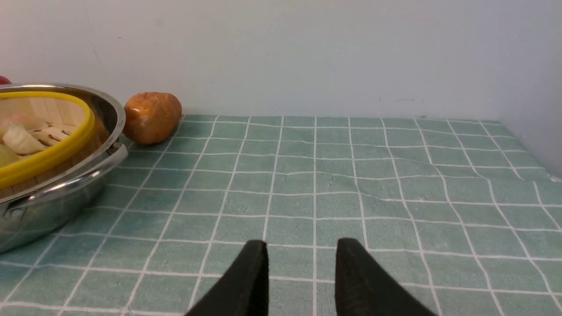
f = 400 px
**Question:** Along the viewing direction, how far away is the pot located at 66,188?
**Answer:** That's 0.339 m.

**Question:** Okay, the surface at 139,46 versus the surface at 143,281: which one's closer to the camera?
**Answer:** The nearer one is the surface at 143,281.

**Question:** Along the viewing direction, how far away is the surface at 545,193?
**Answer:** It's about 0.430 m away.

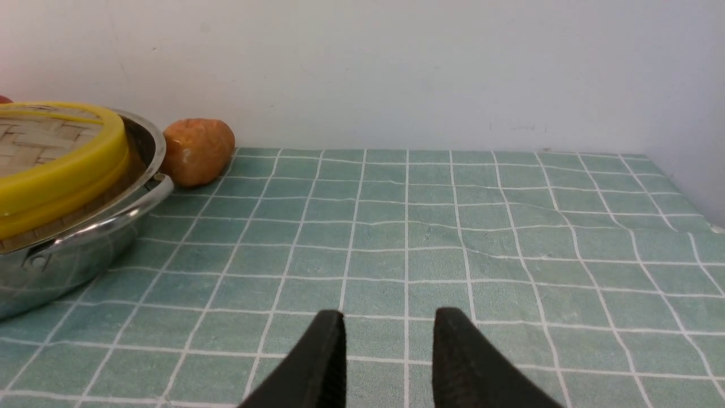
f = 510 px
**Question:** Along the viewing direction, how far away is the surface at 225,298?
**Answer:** That's 0.392 m.

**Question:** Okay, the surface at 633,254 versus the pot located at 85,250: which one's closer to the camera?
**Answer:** The nearer one is the pot located at 85,250.

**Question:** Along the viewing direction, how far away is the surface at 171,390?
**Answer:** It's about 0.317 m away.

